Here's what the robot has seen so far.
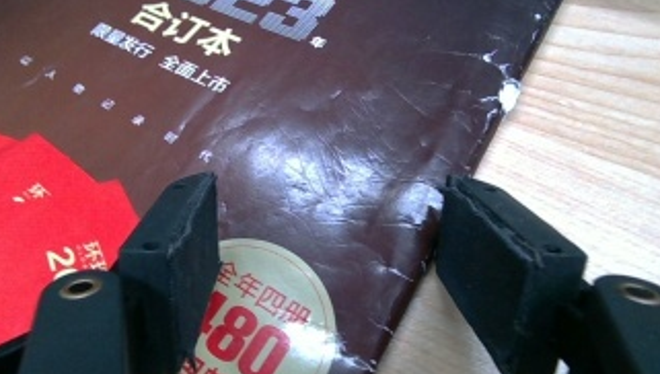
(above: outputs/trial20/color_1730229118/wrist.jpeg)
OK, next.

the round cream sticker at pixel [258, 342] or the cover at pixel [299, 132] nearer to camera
The round cream sticker

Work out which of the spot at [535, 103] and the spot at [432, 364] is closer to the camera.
The spot at [432, 364]

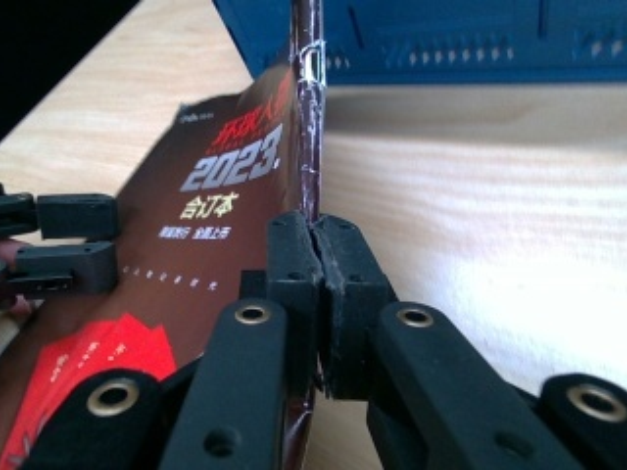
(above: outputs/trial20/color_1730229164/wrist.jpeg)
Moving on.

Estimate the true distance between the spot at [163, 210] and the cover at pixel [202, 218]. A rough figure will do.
37 millimetres

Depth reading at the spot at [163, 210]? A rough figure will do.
225 millimetres

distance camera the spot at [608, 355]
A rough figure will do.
132 millimetres

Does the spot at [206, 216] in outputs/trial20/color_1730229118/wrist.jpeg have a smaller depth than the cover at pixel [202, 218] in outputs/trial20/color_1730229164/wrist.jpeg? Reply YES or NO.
YES

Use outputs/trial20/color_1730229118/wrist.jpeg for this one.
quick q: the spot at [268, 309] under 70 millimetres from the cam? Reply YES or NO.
NO

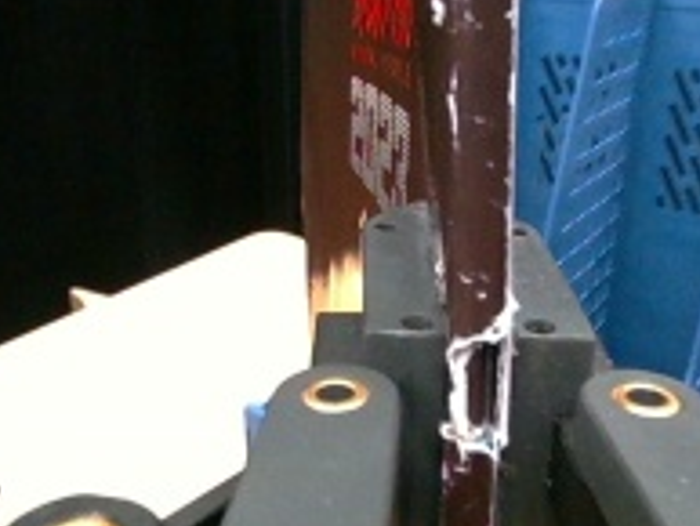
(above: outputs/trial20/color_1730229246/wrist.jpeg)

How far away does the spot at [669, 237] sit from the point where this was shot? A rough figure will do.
476 millimetres

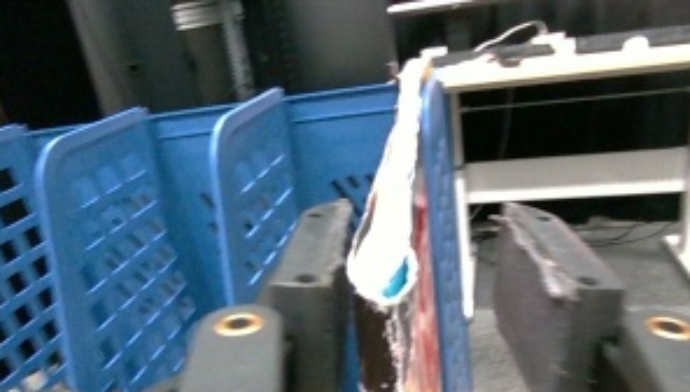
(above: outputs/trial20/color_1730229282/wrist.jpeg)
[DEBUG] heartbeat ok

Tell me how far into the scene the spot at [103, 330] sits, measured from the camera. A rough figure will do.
248 millimetres

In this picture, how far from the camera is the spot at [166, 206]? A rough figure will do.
309 millimetres

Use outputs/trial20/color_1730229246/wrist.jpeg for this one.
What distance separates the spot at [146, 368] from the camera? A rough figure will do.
570 millimetres

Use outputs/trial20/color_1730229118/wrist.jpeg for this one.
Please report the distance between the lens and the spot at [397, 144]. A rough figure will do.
125 millimetres

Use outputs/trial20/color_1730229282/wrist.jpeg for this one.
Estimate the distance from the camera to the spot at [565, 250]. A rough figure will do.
85 millimetres

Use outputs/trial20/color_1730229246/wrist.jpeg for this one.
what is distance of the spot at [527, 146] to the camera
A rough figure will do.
514 millimetres

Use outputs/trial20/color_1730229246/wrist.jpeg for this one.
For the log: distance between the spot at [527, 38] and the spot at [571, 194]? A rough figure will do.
134 millimetres

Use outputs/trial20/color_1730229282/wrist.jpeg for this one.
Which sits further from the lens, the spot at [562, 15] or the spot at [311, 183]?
The spot at [562, 15]

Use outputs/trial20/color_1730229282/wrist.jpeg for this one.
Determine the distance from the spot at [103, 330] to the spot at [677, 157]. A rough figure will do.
1741 millimetres

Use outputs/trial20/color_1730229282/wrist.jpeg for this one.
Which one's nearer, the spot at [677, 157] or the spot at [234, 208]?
The spot at [234, 208]

